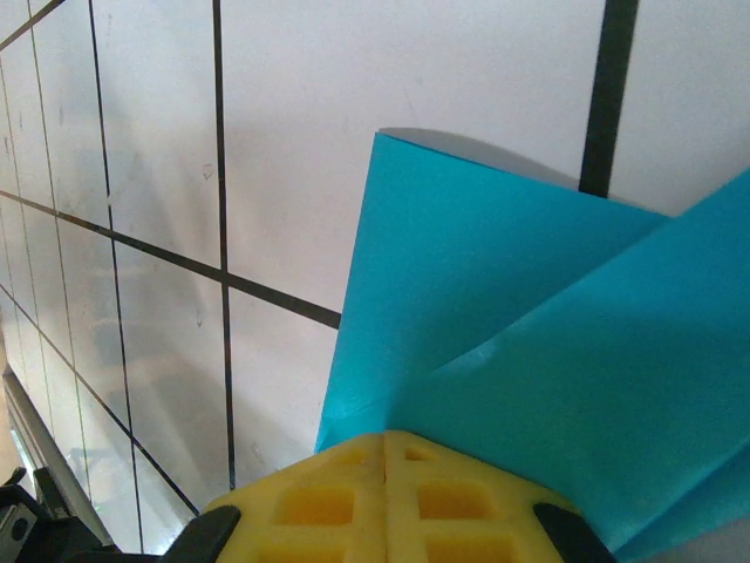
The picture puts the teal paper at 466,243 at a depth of 2.9 inches.
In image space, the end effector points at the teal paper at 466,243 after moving up.
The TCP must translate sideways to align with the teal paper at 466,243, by 0.5 inches to the right.
